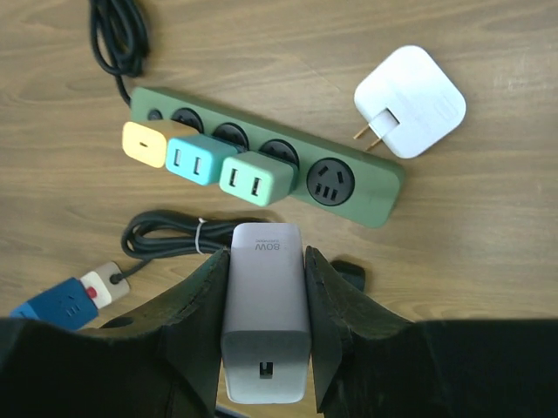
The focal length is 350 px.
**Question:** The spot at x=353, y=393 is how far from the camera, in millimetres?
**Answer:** Roughly 61 millimetres from the viewpoint.

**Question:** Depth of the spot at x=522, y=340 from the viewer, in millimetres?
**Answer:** 32 millimetres, roughly.

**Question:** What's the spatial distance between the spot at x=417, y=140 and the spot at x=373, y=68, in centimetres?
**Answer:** Estimated: 6.2 centimetres.

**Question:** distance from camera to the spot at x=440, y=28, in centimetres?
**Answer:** Estimated at 22.3 centimetres.

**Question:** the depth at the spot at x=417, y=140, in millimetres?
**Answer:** The camera is 234 millimetres from the spot at x=417, y=140.

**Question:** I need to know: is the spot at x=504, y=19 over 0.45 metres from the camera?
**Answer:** Nope.

